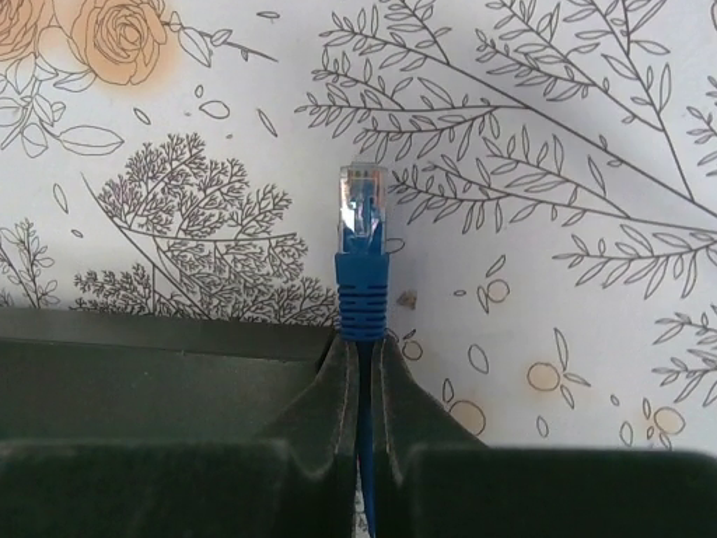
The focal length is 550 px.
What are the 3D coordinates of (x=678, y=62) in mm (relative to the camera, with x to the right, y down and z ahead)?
(73, -47, 123)

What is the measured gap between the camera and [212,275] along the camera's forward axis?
6.29 inches

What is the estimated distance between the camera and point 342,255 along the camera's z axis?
0.134 metres

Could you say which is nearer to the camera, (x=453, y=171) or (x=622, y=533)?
(x=622, y=533)

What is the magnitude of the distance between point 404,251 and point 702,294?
0.075 m

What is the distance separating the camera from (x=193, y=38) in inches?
5.76

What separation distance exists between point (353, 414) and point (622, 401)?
8.6 cm

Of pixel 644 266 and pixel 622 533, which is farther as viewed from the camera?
pixel 644 266

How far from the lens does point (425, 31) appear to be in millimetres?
133

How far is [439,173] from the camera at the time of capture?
140 mm

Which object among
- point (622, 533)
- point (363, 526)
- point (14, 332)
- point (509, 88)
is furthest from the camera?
point (14, 332)

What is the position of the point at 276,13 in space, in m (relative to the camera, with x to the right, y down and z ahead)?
(-0.021, -0.065, 0.140)

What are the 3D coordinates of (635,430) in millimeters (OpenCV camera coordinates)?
(73, 43, 142)

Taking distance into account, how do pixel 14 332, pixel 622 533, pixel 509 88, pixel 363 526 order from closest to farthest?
1. pixel 622 533
2. pixel 363 526
3. pixel 509 88
4. pixel 14 332

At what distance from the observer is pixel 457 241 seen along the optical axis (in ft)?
0.467

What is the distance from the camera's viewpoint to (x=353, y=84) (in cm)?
14.0

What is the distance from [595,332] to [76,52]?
0.160m

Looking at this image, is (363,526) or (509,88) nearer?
(363,526)

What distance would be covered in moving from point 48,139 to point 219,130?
0.178ft

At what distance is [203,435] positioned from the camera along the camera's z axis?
6.03 inches

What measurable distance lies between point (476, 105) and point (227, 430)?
10.8 centimetres

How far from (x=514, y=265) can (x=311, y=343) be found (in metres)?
0.057

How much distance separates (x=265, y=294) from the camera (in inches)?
6.20
